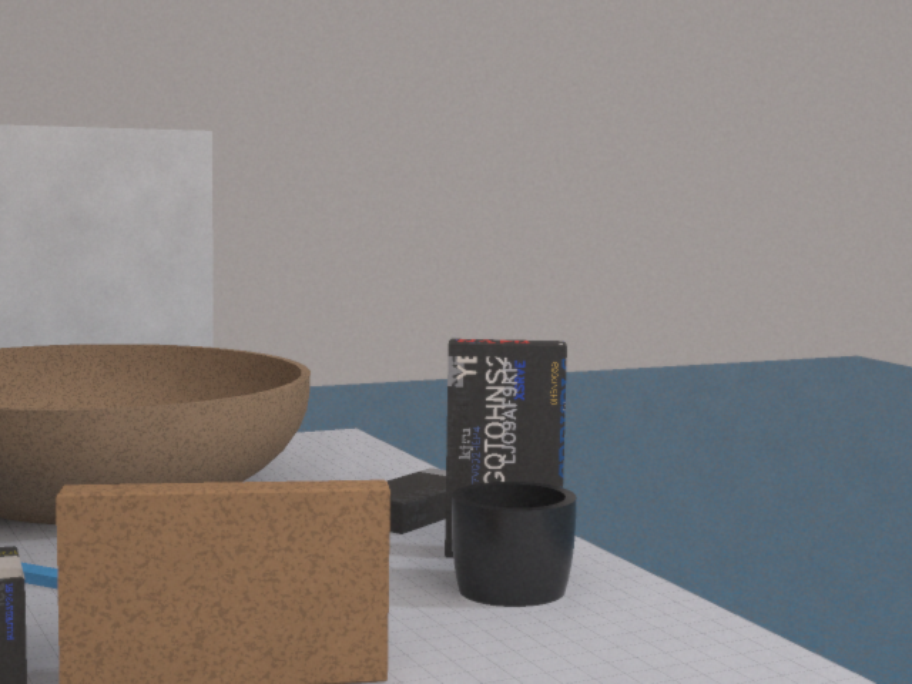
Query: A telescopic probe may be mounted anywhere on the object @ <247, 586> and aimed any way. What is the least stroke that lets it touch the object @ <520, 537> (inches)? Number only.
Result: 3
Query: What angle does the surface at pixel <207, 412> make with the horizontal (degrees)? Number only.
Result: 88
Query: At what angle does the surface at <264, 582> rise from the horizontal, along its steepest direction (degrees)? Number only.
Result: 90
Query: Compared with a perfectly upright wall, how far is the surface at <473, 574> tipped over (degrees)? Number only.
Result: 8
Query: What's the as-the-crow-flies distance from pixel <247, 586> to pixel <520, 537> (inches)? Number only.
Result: 4
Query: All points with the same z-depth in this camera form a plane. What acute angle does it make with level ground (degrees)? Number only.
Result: 82
